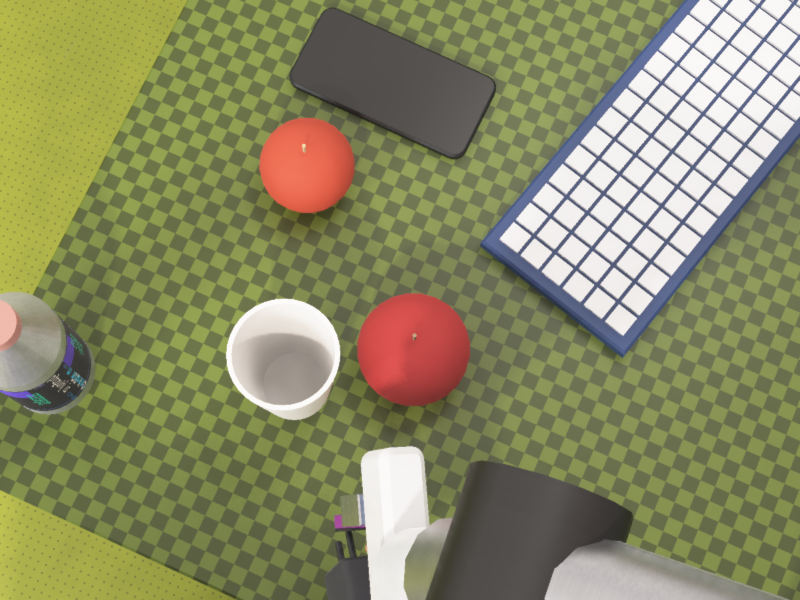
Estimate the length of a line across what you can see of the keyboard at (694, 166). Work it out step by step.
Physical size ~ 12.9 cm
Opposite edges: (605, 95), (743, 206)
Size in the image = sqrt((743 - 605)**2 + (206 - 95)**2) = 177 px
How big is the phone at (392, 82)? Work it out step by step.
Physical size ~ 14.3 cm
Opposite edges: (306, 43), (480, 122)
Size in the image = sqrt((480 - 306)**2 + (122 - 43)**2) = 191 px
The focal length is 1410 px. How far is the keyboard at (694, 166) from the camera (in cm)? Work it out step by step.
Depth = focal length * physical size / size in the image = 1410 * 12.9 / 177 = 102.8 cm
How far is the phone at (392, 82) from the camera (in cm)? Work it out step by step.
Depth = focal length * physical size / size in the image = 1410 * 14.3 / 191 = 105.6 cm
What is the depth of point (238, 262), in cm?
102.3
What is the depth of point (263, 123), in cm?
104.9
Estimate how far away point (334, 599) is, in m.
0.867
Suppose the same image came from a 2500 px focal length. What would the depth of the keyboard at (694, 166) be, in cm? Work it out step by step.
Depth = focal length * physical size / size in the image = 2500 * 12.9 / 177 = 182.2 cm
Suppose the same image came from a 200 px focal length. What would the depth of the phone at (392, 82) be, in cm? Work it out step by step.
Depth = focal length * physical size / size in the image = 200 * 14.3 / 191 = 15.0 cm
